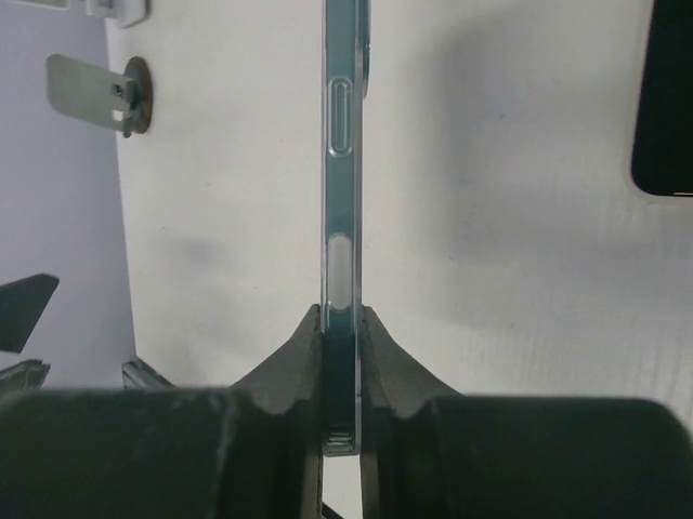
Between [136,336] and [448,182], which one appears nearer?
[448,182]

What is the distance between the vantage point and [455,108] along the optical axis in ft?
0.738

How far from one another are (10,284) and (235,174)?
0.635 feet

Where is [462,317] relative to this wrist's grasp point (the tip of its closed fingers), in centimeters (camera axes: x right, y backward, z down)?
(6.6, -8.9, 1.2)

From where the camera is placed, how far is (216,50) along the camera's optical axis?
0.392 m

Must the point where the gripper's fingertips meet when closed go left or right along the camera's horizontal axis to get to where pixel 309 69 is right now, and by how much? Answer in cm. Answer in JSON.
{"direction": "left", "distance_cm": 2.6}

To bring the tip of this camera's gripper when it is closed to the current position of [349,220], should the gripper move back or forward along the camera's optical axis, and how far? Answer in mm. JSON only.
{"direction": "back", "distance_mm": 41}

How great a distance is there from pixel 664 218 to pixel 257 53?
0.312m

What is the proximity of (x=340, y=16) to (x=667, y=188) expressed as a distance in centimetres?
13.6

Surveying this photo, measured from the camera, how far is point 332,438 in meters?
0.110

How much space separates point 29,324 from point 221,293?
16.8 cm

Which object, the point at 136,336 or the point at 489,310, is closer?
the point at 489,310

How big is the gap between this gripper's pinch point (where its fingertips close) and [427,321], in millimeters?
119

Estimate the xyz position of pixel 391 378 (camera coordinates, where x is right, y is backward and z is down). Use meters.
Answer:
(0.009, -0.083, 0.022)

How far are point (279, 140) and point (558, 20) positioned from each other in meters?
0.214

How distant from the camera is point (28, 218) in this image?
62.8cm

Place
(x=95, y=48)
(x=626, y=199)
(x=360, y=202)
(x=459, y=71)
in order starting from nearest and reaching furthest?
(x=360, y=202) < (x=626, y=199) < (x=459, y=71) < (x=95, y=48)

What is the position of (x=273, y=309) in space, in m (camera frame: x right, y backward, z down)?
(-0.066, -0.378, 0.040)

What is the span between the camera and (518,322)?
21.5 centimetres

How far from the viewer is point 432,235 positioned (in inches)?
9.69

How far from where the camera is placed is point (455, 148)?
228 mm

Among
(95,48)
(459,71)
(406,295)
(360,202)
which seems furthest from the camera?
(95,48)

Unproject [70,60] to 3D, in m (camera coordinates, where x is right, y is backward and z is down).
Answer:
(-0.310, -0.469, -0.230)

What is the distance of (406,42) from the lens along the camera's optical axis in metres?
0.241

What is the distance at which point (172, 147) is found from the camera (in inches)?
19.22

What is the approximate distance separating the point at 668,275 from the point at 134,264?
65.3 centimetres

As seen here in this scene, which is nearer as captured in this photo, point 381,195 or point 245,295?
point 381,195
